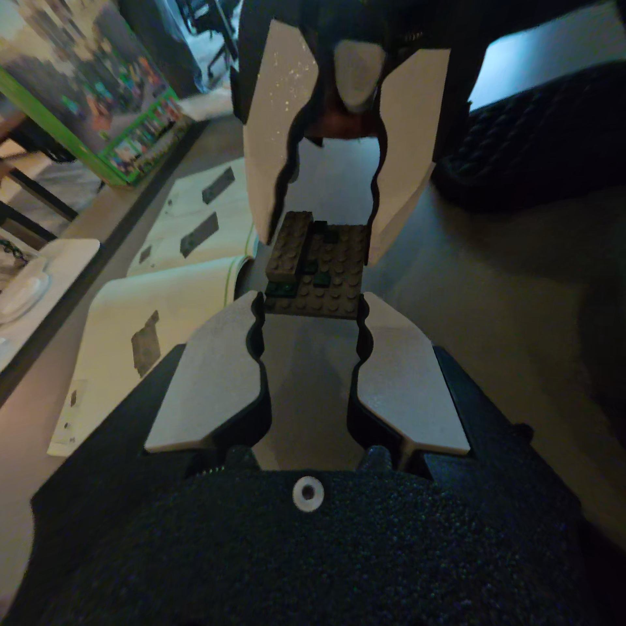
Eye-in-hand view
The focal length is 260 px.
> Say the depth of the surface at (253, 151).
~12.8 cm
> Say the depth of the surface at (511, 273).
~18.5 cm
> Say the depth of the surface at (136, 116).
~44.5 cm
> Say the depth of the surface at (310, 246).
~15.2 cm
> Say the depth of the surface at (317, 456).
~16.8 cm
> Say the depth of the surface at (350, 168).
~29.9 cm
